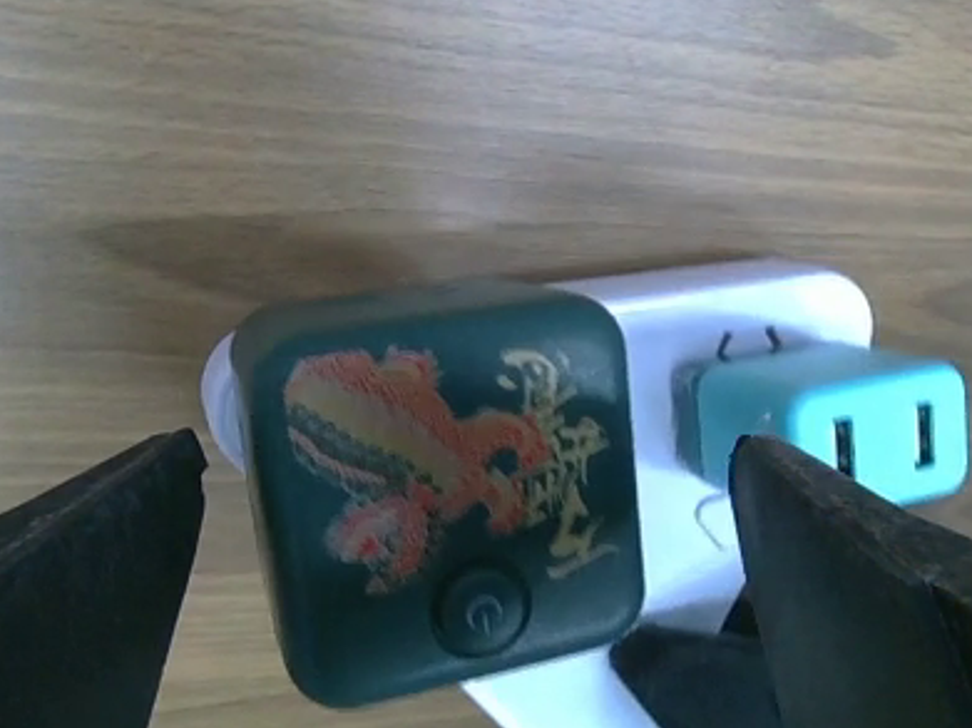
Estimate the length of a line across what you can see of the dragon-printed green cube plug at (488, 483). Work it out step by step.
Real size ~ 5.7 cm
Edge pixels: (254, 513), (631, 465)
Size in the image = sqrt((631 - 254)**2 + (513 - 465)**2) = 380 px
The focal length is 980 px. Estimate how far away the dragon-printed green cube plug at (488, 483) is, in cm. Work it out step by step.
Depth = focal length * real size / size in the image = 980 * 5.7 / 380 = 14.7 cm
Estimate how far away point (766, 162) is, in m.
0.241
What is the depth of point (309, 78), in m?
0.199
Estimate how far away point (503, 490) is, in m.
0.145
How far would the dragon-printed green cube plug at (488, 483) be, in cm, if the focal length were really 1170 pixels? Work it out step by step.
Depth = focal length * real size / size in the image = 1170 * 5.7 / 380 = 17.6 cm
